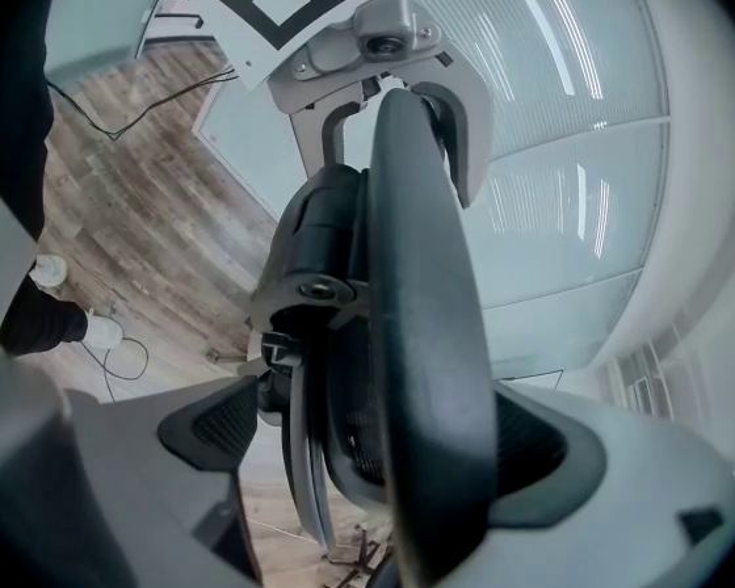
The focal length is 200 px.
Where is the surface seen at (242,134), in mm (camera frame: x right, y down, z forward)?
(-667, -856, 768)

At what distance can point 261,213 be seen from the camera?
44.03 inches

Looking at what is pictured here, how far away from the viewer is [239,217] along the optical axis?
0.990m

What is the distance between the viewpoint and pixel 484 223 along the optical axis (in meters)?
0.974

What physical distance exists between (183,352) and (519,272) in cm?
195.1

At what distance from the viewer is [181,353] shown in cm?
66.0

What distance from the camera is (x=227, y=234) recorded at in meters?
0.925

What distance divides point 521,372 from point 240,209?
3656mm

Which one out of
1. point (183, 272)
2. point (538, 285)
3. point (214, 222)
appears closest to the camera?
point (183, 272)

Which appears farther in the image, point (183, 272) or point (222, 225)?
point (222, 225)

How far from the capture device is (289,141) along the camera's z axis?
0.798m

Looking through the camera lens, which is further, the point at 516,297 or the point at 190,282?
the point at 516,297

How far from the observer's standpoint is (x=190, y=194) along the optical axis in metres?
0.755

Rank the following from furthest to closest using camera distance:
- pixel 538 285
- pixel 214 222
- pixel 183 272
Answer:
1. pixel 538 285
2. pixel 214 222
3. pixel 183 272

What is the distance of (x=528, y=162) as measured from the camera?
2.187ft

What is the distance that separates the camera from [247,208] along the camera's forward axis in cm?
103.5

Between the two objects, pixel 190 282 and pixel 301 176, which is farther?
pixel 301 176

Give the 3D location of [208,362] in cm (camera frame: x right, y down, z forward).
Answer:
(-74.4, 33.0, 74.9)

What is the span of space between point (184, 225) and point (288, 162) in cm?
62.9

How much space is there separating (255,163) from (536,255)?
1.775 meters

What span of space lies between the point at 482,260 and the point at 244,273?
4.699ft

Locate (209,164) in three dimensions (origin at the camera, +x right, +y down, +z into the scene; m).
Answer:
(-0.916, -0.751, 0.828)

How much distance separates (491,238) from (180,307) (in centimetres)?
165.2
